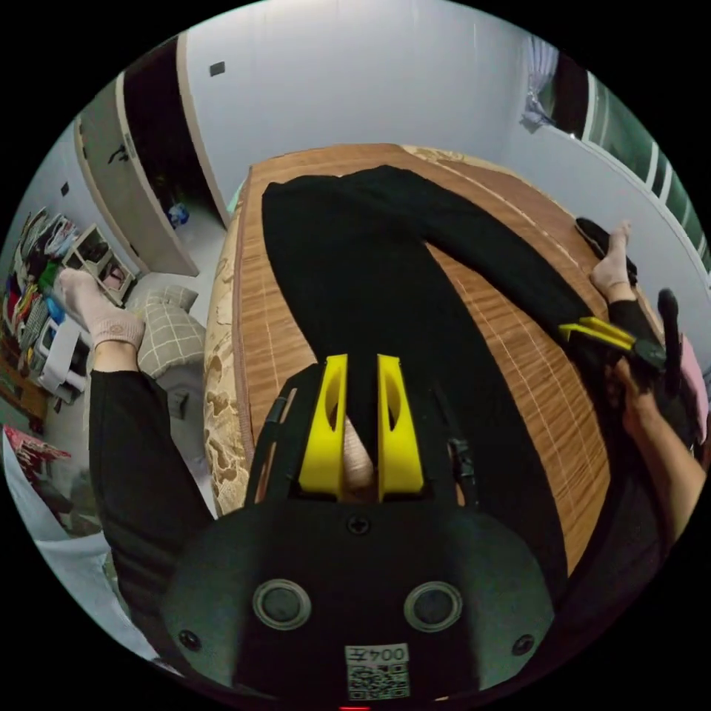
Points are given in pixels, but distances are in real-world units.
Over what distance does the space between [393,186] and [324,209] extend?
0.225m

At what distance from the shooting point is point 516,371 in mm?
234

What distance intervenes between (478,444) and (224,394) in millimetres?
302

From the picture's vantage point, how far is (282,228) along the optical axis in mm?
353

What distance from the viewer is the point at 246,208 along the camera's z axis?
435 mm

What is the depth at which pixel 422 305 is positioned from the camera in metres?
0.271

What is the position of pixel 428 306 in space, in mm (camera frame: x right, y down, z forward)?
(95, -74, 270)

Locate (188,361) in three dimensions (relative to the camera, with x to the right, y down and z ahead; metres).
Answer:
(-0.333, -0.001, 0.328)

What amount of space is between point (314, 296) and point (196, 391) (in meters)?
0.389

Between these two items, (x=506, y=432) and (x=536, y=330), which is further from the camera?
(x=536, y=330)

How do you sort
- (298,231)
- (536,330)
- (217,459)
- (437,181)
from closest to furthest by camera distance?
(217,459) < (536,330) < (298,231) < (437,181)

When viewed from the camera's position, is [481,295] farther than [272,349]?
Yes

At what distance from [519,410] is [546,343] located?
0.139m

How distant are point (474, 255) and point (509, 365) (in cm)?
21.1

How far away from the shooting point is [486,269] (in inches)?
12.02

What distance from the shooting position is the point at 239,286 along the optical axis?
0.292 metres

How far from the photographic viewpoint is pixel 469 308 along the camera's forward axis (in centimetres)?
27.9

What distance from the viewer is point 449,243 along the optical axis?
32.8cm

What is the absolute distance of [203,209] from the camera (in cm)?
175.8

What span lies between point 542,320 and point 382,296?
27.6cm

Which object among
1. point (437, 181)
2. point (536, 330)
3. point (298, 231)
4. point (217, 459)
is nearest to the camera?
point (217, 459)

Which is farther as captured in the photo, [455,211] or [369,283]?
[455,211]

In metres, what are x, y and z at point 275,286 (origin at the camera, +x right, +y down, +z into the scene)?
(-0.127, -0.114, 0.289)
